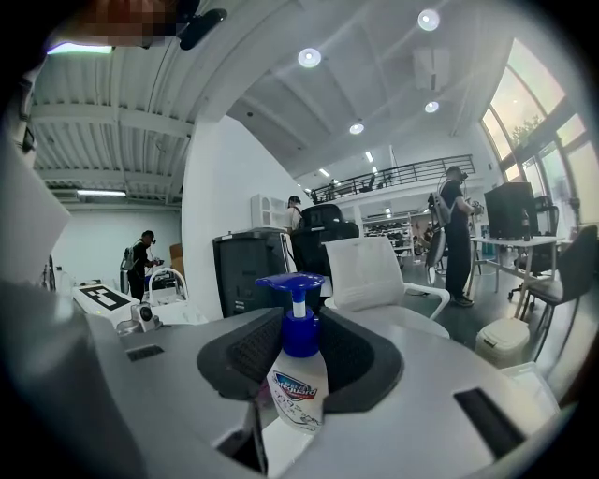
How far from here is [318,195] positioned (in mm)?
6762

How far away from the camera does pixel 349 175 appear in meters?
6.35

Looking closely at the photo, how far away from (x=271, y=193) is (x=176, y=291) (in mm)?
2547

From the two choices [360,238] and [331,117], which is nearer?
[360,238]

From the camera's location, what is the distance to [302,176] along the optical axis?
22.573ft

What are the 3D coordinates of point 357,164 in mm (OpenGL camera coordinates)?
(2676, 3524, -5904)

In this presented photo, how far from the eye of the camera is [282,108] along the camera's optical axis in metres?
4.02

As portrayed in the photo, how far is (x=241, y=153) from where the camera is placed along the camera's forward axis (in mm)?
2461

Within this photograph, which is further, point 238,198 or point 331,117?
point 331,117

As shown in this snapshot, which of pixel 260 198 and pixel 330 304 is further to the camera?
pixel 260 198

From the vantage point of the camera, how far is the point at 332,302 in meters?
0.66

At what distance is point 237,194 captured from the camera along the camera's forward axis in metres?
2.34

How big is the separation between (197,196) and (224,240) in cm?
47.7

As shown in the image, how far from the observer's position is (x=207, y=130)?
3.629 feet

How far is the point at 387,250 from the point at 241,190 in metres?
2.47

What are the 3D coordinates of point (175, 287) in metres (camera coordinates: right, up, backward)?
(-1.370, -0.531, -1.228)

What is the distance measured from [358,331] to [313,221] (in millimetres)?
920

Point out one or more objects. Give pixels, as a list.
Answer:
- soap dispenser [300,374]
